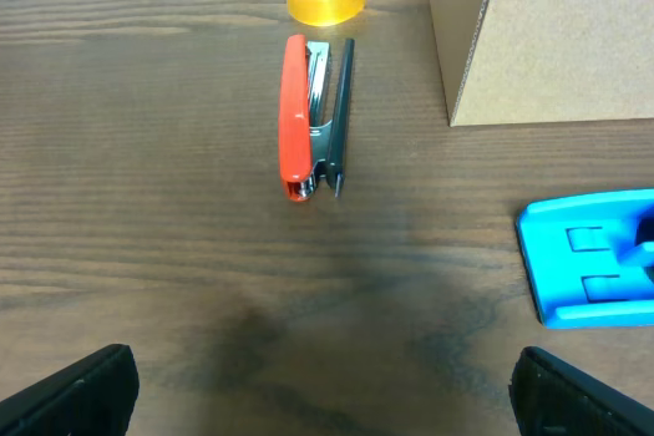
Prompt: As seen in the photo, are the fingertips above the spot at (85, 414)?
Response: Yes.

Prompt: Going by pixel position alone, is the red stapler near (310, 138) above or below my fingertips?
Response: The red stapler near (310, 138) appears above the fingertips in the photo.

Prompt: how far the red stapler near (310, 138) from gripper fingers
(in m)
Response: The red stapler near (310, 138) is located 0.130 m from the end effector's fingertips.

